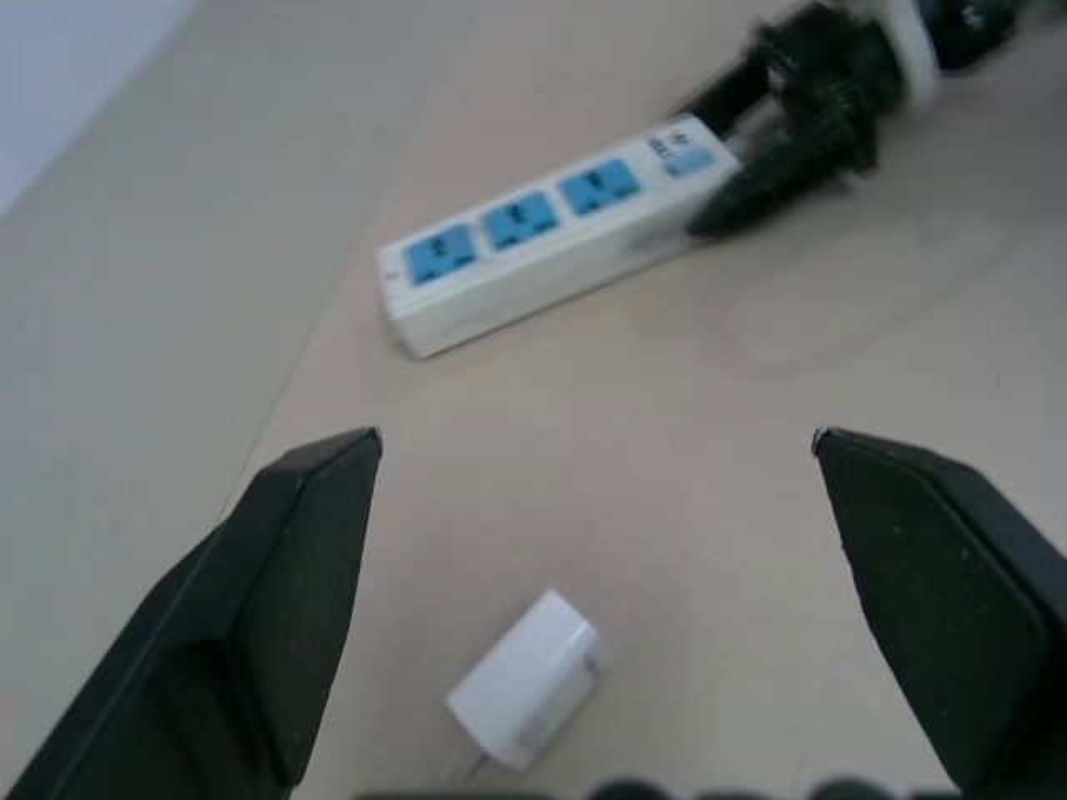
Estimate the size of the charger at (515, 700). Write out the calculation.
Real size ≈ 4.7 cm
Endpoints: (475, 743), (589, 622)
Size in pixels = sqrt((589 - 475)^2 + (743 - 622)^2) = 166 px
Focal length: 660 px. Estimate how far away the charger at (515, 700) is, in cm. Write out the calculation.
Depth = focal length * real size / size in pixels = 660 * 4.7 / 166 = 18.7 cm
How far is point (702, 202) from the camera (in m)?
0.287
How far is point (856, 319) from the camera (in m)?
0.261
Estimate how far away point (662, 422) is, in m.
0.260
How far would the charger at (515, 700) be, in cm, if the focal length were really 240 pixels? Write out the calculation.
Depth = focal length * real size / size in pixels = 240 * 4.7 / 166 = 6.8 cm
